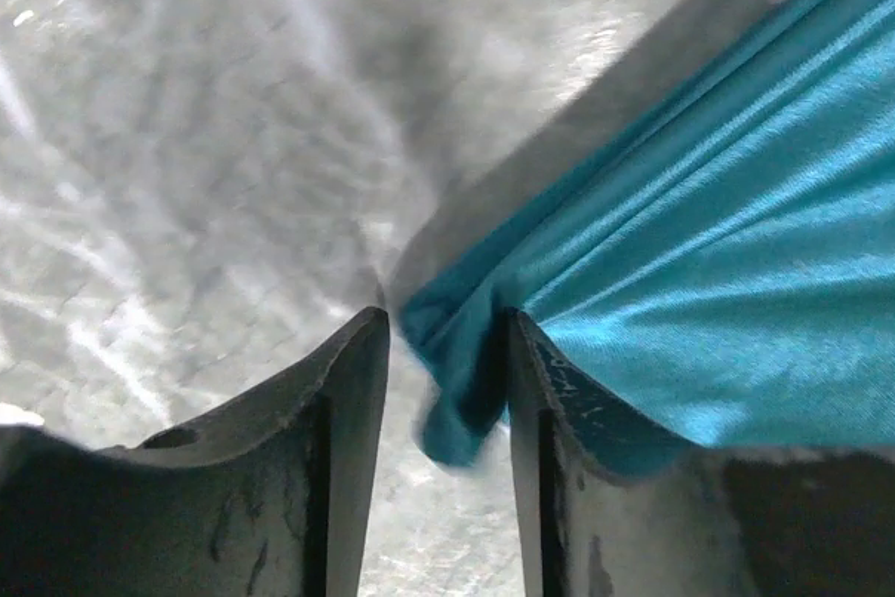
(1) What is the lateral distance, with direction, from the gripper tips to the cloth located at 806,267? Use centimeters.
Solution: right 8.8 centimeters
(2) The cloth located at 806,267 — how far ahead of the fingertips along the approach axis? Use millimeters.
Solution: about 14 millimeters
